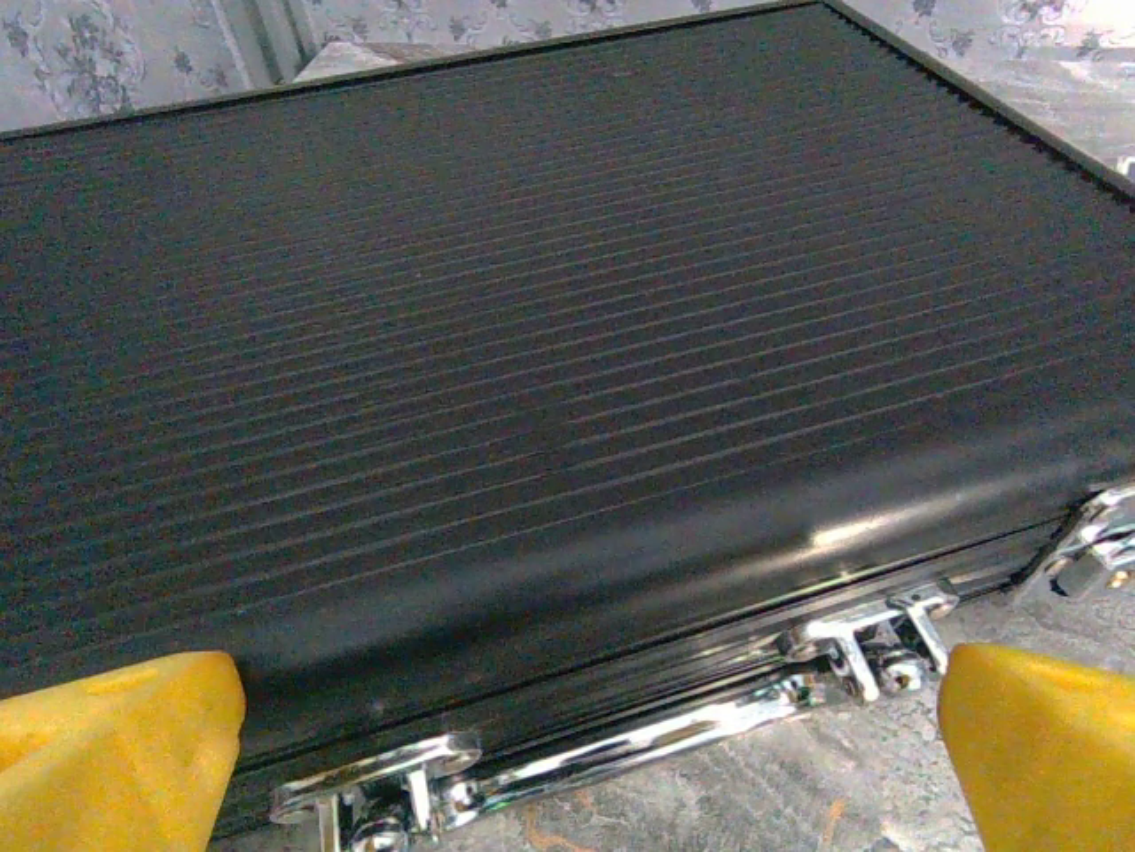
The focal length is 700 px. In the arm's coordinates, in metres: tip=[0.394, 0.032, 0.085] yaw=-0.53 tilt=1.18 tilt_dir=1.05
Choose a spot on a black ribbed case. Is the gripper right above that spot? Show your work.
Black ribbed case: pixel (532, 320)
Spot straight below the gripper: (593, 802)
Error right in the image ~ -0.011 m
Error up in the image ~ 0.071 m
Image right, in the arm's axes = (cos(yaw), sin(yaw)) = (cos(-0.53), sin(-0.53)) = (0.863, -0.506)
Image up, in the arm's axes = (-sin(yaw), cos(yaw)) = (0.506, 0.863)
Move = error right * image right + error up * image up = -0.011 * (0.863, -0.506) + 0.071 * (0.506, 0.863) = (0.026, 0.067) m
Goal = tip + move = (0.394, 0.032) + (0.026, 0.067) = (0.420, 0.099) m
Distance to move = sqrt(0.026**2 + 0.067**2) = 0.072 m
Lined up (within 0.02 m)? 0.072 >= 0.02, so no
